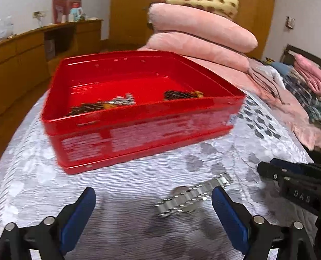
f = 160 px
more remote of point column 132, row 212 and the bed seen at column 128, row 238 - point column 132, row 212
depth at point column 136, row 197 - 13.5 cm
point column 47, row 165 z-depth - 14.0 cm
